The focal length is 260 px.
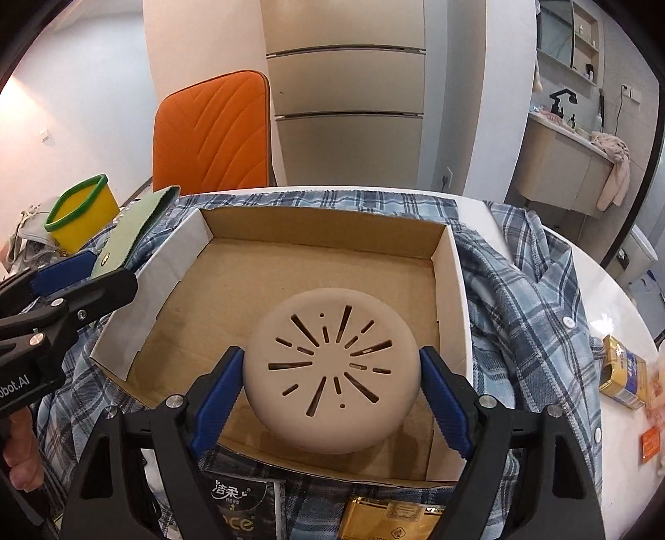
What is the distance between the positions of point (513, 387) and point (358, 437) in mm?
108

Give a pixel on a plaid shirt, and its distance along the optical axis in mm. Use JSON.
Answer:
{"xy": [519, 299], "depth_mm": 145}

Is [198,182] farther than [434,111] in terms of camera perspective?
No

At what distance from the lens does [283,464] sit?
8.7cm

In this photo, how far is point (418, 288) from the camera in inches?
7.67

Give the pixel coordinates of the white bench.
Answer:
(590, 266)

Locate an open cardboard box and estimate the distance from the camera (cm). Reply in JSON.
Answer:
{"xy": [451, 290], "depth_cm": 15.5}

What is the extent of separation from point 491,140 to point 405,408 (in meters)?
1.097

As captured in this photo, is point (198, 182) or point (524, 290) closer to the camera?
point (524, 290)

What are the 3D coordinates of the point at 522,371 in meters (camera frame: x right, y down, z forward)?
(0.117, 0.056, 0.117)

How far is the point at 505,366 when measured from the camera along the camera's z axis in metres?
0.131

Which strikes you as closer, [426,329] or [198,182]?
[426,329]

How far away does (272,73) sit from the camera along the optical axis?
2.036 feet

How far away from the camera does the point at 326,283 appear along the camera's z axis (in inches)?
8.03

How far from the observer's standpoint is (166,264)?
0.195 meters

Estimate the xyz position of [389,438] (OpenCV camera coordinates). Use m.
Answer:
(0.033, 0.091, 0.123)

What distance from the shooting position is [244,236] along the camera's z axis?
24.1 centimetres

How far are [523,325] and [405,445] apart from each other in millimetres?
107

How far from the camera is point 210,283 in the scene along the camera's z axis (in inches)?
8.25

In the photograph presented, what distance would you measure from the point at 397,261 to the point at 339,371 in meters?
0.135
